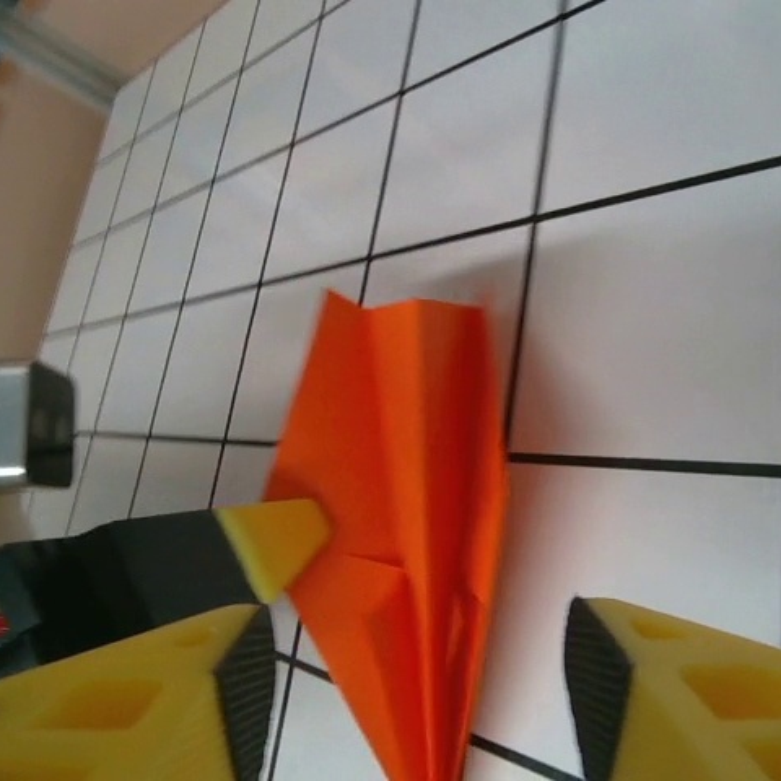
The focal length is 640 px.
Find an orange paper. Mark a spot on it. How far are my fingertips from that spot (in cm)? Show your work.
Where the fingertips would meet: pixel (420, 634), depth: about 9.3 cm
Orange paper: pixel (391, 440), depth: about 23.2 cm
Forward = object depth - fingertip depth = 23.2 - 9.3 = 13.9 cm
Right of the fingertips: about -0.7 cm
Down from the fingertips: about -1.9 cm
Straight-line distance = sqrt(forward^2 + right^2 + down^2) = sqrt(13.9^2 + (-0.7)^2 + (-1.9)^2) = 14.0 cm
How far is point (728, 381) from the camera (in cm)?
19.7
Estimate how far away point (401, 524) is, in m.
0.227
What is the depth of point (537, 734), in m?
0.208
